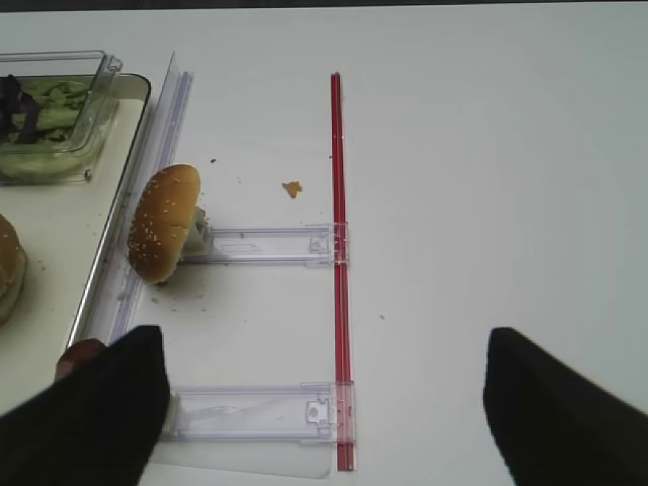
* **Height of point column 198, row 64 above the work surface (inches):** 0.0
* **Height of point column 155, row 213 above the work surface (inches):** 3.1
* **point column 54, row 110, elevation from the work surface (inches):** 0.8
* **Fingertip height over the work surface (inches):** 8.6
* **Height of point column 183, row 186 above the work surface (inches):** 3.2
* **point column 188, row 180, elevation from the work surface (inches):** 3.2
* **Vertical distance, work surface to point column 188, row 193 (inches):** 3.2
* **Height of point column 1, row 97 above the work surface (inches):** 1.2
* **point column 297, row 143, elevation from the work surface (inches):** 0.0
